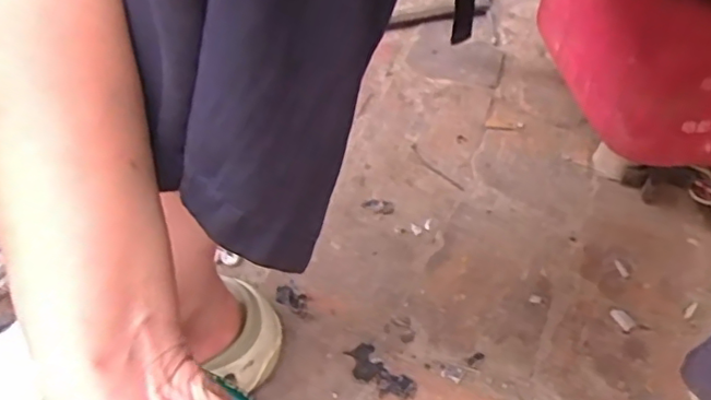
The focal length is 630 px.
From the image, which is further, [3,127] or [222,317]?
[222,317]

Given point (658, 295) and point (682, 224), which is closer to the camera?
point (658, 295)

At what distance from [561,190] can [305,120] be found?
0.404 metres

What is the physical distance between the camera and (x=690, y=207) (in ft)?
1.917

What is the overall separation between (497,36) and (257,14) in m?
0.601

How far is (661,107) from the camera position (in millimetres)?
485

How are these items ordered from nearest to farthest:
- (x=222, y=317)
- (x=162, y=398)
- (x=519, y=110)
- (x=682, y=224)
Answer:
(x=162, y=398), (x=222, y=317), (x=682, y=224), (x=519, y=110)

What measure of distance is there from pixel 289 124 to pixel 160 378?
0.111 meters

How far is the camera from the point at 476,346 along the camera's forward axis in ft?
1.592

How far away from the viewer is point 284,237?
0.294 meters

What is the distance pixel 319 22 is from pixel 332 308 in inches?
12.11

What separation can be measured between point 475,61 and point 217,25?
53.0 cm

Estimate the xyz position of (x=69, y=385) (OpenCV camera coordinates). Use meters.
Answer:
(-0.098, 0.064, 0.222)

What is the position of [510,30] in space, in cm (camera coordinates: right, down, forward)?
(20.1, -21.8, 80.7)

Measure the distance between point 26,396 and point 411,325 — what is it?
265mm

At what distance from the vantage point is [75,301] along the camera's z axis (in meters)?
0.237

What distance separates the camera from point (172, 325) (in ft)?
0.844

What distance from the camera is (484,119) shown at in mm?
672

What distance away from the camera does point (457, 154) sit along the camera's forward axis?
0.639 meters

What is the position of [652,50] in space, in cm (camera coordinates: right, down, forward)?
(22.9, -11.5, 47.4)

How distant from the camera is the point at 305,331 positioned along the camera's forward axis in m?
0.494

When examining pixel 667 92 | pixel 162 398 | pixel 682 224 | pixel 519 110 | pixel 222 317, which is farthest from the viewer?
pixel 519 110
